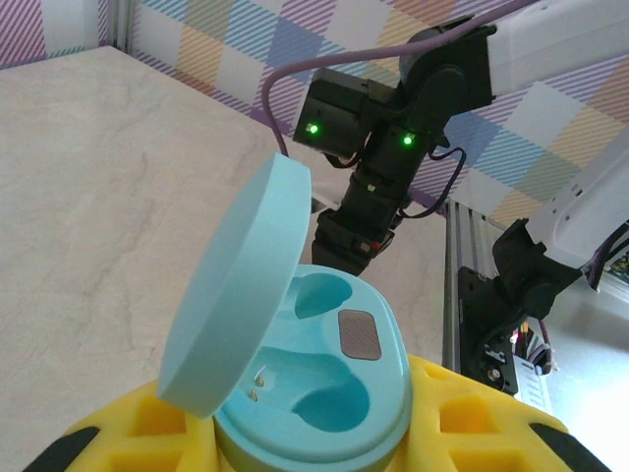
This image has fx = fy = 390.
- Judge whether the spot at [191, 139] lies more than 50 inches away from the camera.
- No
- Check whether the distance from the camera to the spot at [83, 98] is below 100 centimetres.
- Yes
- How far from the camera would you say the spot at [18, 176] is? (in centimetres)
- It's about 41.9 centimetres away.
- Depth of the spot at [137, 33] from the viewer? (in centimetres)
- The camera is 76.7 centimetres from the spot at [137, 33].
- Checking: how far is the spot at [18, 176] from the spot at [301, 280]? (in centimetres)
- 45.6 centimetres or so.
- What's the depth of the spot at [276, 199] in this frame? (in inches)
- 2.5 inches from the camera.
